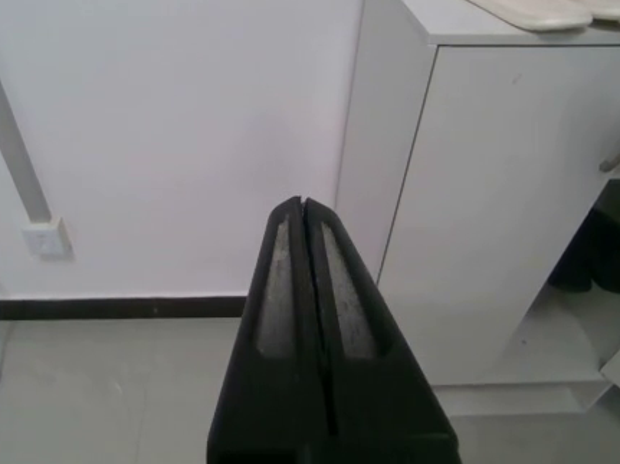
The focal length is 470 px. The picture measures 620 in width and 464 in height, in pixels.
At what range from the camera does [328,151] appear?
0.869 metres

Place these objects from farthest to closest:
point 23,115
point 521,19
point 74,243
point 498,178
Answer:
point 74,243
point 23,115
point 498,178
point 521,19

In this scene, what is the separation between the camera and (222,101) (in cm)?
78.5

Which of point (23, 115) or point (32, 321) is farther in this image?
point (32, 321)

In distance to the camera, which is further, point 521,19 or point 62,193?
point 62,193

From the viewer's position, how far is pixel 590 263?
0.854m

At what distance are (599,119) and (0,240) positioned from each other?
103.4 cm

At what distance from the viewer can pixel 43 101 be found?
73.8cm

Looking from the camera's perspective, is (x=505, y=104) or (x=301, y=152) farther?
(x=301, y=152)

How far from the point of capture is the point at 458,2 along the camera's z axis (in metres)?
0.527

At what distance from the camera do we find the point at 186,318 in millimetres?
1104

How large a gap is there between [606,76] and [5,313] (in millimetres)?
1201

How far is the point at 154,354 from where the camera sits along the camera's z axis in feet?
3.396

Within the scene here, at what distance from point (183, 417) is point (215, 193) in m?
0.474

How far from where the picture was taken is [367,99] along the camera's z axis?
69.0cm

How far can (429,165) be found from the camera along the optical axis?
0.557 metres

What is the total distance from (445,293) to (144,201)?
57.1cm

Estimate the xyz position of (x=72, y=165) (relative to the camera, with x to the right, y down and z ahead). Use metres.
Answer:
(-0.438, -0.122, 0.820)

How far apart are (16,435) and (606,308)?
1.189 metres

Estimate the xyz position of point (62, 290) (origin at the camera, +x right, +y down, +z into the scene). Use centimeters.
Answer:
(-56.7, 13.5, 101.6)

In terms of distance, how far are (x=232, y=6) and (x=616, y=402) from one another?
1168mm

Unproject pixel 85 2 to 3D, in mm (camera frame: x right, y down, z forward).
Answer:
(-331, -340, 658)

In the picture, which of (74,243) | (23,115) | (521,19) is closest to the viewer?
(521,19)
